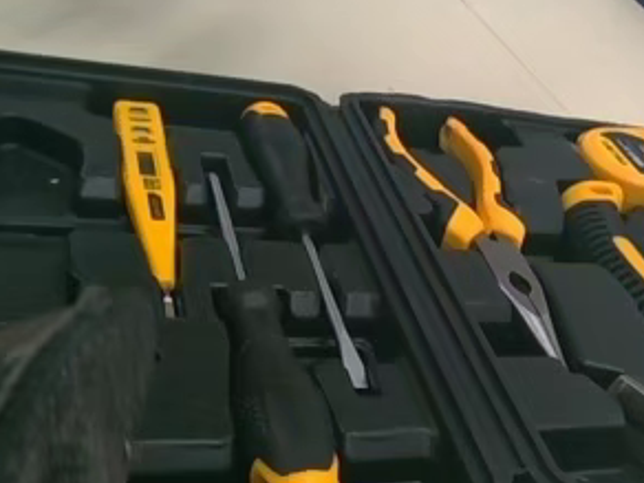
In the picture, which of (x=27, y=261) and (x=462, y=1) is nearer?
(x=27, y=261)

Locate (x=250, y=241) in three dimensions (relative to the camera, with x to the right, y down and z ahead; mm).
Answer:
(-25, 0, 306)

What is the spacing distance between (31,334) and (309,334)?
208 mm

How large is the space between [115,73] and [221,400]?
0.17 meters

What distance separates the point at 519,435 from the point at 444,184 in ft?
0.48

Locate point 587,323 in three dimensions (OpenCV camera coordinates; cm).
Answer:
(9.6, 2.9, 30.9)

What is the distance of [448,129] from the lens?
1.343 ft

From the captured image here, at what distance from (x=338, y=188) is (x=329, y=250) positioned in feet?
0.13

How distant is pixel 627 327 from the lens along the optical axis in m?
0.32

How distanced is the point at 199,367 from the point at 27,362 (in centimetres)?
18.3

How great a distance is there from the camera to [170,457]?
8.97 inches

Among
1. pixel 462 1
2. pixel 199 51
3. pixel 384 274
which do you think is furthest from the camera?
pixel 462 1

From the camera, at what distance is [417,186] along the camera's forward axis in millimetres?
356

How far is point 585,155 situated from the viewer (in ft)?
1.38

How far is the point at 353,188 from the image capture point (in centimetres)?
33.9

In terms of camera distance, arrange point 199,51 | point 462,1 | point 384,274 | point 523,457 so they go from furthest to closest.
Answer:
point 462,1, point 199,51, point 384,274, point 523,457

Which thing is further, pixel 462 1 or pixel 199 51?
pixel 462 1

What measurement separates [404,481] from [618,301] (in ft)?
0.43

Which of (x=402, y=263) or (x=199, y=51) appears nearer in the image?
(x=402, y=263)

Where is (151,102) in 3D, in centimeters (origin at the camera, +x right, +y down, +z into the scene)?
(-7.0, -5.8, 36.7)

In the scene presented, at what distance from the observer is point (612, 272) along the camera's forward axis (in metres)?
0.34

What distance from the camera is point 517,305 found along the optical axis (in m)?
0.31

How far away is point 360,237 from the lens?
1.042 feet
